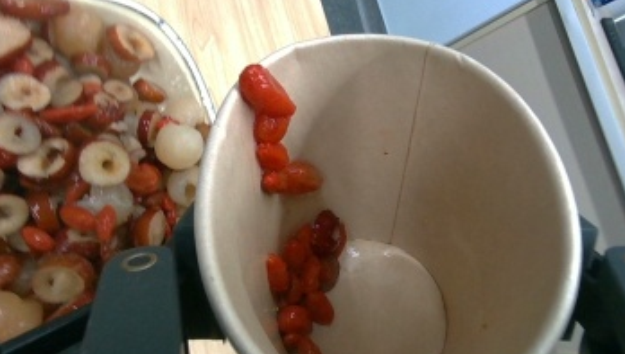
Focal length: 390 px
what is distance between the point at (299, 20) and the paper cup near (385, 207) approximately 37.1 cm
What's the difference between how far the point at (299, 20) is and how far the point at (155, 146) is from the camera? approximately 28.9 cm
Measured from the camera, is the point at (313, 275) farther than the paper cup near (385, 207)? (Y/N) N
